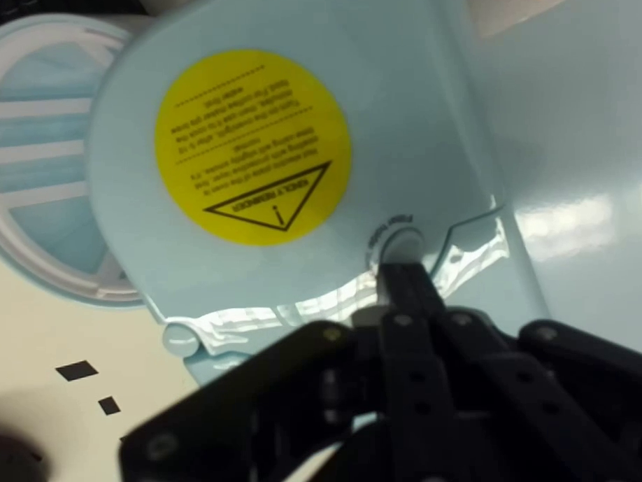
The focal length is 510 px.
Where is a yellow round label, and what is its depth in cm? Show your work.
Pixel: (250, 135)
Edge pixels: (154, 147), (350, 147)
Apparent size = 350 - 154 = 196 px
Real size ≈ 6.5 cm
Distance from the camera = focal length * real size / apparent size = 510 * 6.5 / 196 = 16.9 cm
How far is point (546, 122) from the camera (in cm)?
15.7
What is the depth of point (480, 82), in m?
0.155
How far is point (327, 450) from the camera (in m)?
0.121
